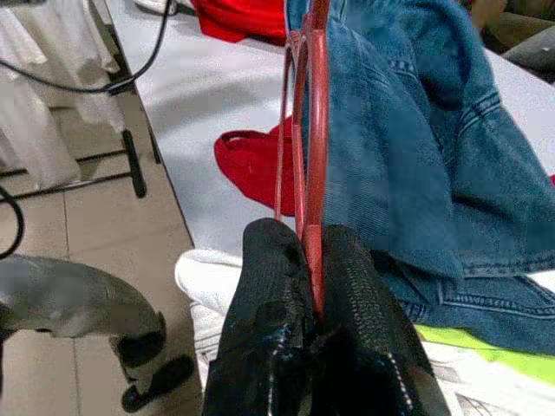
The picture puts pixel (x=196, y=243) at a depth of 34.7 cm.
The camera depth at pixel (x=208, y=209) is 37.8 cm.
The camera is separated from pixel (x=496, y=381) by 22.6 cm.
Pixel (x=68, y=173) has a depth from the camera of 121.4 cm.
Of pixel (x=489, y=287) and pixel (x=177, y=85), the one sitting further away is pixel (x=177, y=85).
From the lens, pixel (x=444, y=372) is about 22.3 cm away.
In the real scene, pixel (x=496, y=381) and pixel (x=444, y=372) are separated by 3.5 cm, point to point.
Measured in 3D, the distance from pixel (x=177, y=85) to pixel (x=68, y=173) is 89.1 cm.
